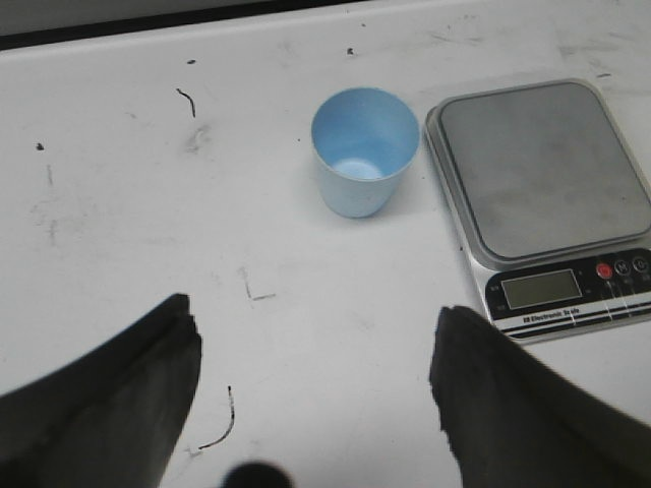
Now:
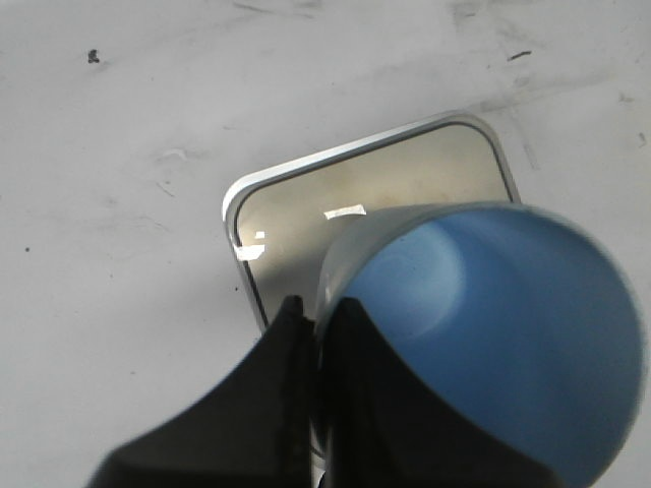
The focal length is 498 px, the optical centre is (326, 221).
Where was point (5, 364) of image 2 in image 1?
[276, 200]
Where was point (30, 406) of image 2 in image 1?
[287, 226]
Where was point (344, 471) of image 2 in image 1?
on the gripper
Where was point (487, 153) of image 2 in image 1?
[593, 99]
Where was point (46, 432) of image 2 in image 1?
[295, 244]
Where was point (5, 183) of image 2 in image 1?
[293, 105]
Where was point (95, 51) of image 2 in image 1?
[351, 49]
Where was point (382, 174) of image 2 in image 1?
[530, 100]
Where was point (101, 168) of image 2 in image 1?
hidden
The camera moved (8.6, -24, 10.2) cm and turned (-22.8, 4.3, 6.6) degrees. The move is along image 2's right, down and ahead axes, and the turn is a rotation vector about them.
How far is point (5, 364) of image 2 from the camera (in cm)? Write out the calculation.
In image 1: (276, 200)
Lens distortion: small
Corrected for the turn = (276, 200) rotated by (22.8, -4.3, -6.6) degrees = (216, -5)
Shift in y = -5 − 364 = -369 px
Pixels from centre = -5 − 221 = -226 px
Depth = (focal length × move down − pixels from centre × move ahead) / shift = (498 × (-24) − (-226) × 10.2) / (-369) = (-11952 − (-2305.2)) / (-369) = -9646.8 / (-369) = 26.1 cm
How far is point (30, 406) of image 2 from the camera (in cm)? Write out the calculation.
In image 1: (287, 226)
Lens distortion: small
Corrected for the turn = (287, 226) rotated by (22.8, -4.3, -6.6) degrees = (233, 24)
Shift in y = 24 − 406 = -382 px
Pixels from centre = 24 − 221 = -197 px
Depth = (focal length × move down − pixels from centre × move ahead) / shift = (498 × (-24) − (-197) × 10.2) / (-382) = (-11952 − (-2009.4)) / (-382) = -9942.6 / (-382) = 26.0 cm
